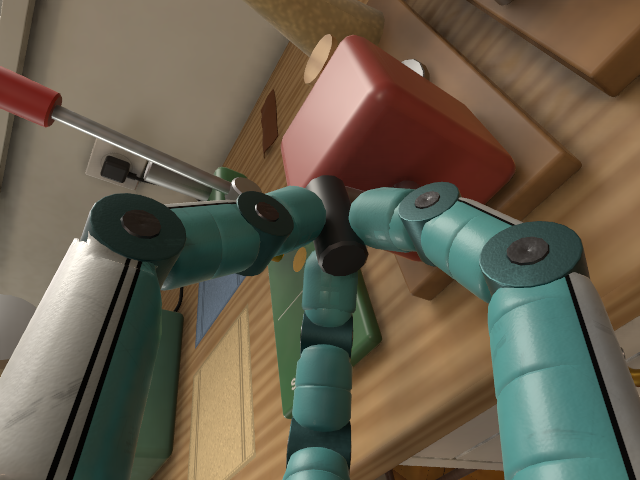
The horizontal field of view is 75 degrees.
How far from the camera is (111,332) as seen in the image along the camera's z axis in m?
0.063

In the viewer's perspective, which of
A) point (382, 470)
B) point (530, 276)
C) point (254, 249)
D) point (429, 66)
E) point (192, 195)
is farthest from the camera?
point (192, 195)

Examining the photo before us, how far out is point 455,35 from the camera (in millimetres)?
286

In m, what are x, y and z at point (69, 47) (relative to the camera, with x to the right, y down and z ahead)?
(-0.356, -0.274, 0.595)

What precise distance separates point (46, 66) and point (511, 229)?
724 mm

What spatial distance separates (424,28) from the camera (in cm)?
29.2

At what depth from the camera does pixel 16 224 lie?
78.2 centimetres

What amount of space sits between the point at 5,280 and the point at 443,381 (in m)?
0.975

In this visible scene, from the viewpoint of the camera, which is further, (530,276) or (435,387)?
(435,387)

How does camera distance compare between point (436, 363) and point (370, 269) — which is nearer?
point (436, 363)

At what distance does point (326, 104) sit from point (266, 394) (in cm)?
26.7

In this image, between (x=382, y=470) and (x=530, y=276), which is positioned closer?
(x=530, y=276)

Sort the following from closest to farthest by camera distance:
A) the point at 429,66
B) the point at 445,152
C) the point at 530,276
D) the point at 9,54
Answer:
the point at 530,276, the point at 445,152, the point at 429,66, the point at 9,54

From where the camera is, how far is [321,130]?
17.8cm

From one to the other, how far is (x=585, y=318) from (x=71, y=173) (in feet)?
2.710

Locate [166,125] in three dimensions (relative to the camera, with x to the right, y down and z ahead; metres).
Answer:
(-0.256, -0.191, 0.697)

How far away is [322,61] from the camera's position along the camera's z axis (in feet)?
0.820

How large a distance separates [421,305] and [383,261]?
50 millimetres

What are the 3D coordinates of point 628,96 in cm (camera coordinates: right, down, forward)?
(12.8, -6.0, 17.3)

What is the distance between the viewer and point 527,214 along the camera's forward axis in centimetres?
19.5

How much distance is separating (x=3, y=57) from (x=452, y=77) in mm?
614

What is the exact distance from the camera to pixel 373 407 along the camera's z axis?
0.246 m

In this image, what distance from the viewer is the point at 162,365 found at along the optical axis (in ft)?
1.910
